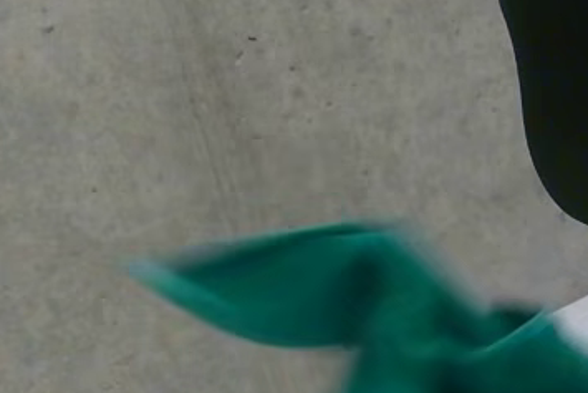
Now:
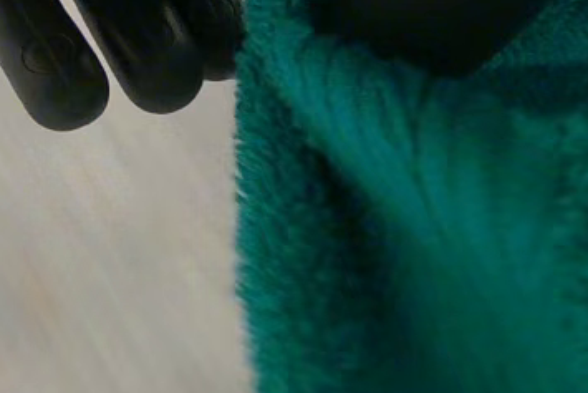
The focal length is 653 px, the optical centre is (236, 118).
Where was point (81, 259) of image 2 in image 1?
[4, 135]
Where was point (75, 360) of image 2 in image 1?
out of view
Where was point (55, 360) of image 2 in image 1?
out of view
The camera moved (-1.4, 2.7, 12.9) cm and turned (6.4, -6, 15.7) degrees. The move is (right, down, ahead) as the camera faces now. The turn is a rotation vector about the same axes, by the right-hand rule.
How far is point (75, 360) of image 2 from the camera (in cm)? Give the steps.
In image 1: out of view, so can't triangulate
Estimated depth ≈ 50.7 cm
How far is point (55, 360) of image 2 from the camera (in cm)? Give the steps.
In image 1: out of view, so can't triangulate
Estimated depth ≈ 50.5 cm
